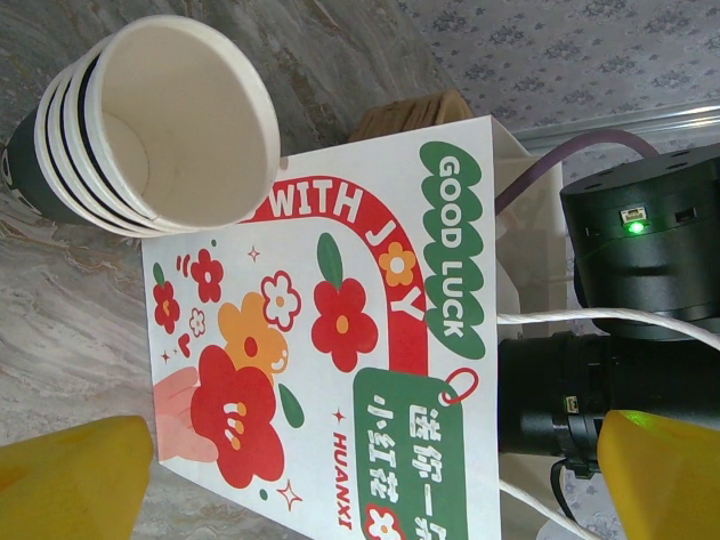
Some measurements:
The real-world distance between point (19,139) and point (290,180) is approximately 13.7 centimeters.
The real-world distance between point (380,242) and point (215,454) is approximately 20.0 centimeters.
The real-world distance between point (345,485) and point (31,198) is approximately 22.9 centimeters.
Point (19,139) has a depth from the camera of 22.5 centimeters.
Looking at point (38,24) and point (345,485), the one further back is point (38,24).
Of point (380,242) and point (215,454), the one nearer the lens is point (380,242).
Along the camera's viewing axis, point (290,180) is 23.1 centimeters out.
